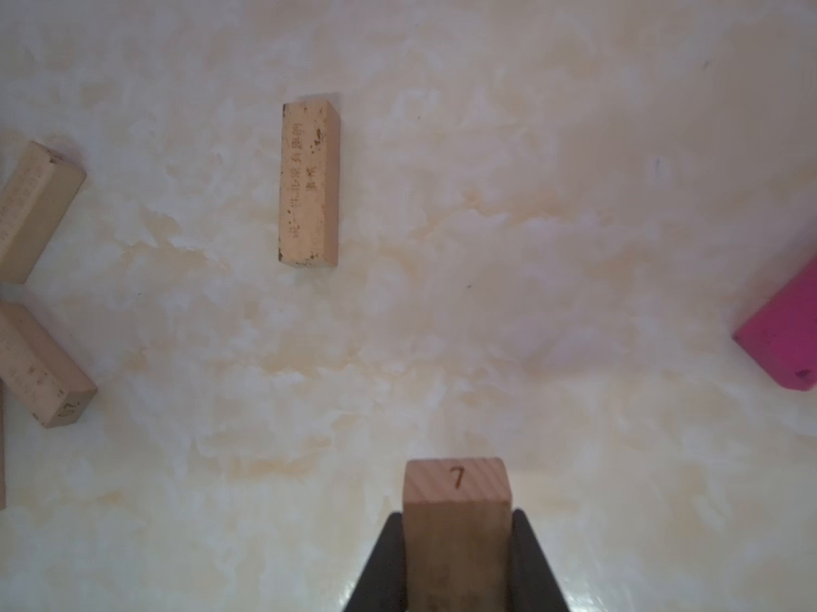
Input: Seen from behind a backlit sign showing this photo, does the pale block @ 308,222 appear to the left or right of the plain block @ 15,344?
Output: left
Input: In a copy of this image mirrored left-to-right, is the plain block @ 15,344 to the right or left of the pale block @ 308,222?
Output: right
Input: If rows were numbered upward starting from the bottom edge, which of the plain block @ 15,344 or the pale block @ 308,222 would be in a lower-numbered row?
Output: the plain block
